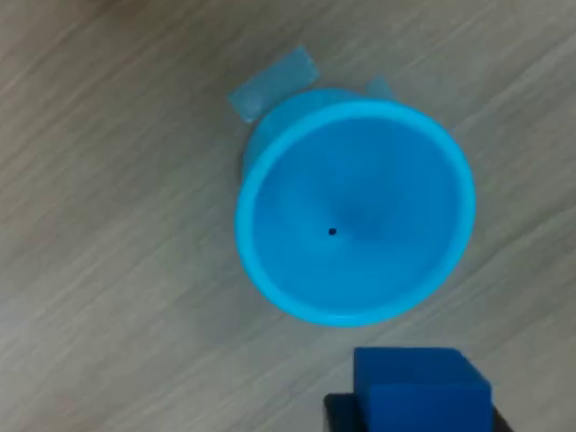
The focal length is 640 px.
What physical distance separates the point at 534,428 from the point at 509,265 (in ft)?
0.400

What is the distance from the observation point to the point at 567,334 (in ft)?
1.296

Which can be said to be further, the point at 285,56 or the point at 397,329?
the point at 397,329

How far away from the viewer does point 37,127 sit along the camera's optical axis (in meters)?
0.305

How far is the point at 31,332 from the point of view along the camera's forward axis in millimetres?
344

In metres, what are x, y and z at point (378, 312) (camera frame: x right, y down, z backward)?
(0.039, 0.042, -0.281)

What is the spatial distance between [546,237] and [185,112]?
21.2 cm

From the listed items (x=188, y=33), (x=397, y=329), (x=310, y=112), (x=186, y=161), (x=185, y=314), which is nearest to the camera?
(x=310, y=112)

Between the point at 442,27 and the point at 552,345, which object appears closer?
the point at 442,27

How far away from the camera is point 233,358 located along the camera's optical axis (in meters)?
0.368

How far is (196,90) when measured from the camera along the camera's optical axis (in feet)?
1.015

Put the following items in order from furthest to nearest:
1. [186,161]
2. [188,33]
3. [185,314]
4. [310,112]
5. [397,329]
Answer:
[397,329]
[185,314]
[186,161]
[188,33]
[310,112]

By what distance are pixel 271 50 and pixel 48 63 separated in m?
0.103

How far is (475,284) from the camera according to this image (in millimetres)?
373

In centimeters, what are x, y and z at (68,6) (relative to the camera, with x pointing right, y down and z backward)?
(-9.8, -9.3, -28.8)

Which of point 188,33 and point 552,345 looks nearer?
point 188,33

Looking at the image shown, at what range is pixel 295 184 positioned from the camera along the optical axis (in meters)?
0.327

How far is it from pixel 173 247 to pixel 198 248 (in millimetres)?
13

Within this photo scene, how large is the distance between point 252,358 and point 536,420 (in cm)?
19.1

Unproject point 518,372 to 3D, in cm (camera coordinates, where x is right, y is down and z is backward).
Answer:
(14.0, 9.5, -40.1)

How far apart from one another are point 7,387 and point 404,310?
222mm

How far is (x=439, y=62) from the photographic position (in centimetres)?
32.1

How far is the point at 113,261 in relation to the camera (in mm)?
335
